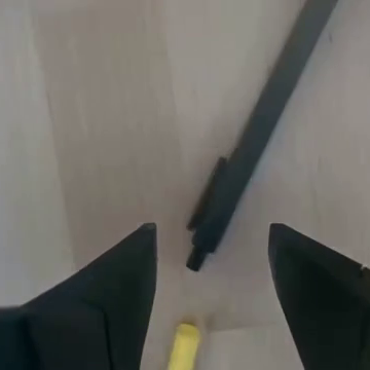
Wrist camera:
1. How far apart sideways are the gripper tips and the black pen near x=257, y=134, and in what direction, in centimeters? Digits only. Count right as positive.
1.6
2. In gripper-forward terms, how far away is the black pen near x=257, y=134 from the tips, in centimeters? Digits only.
2.5
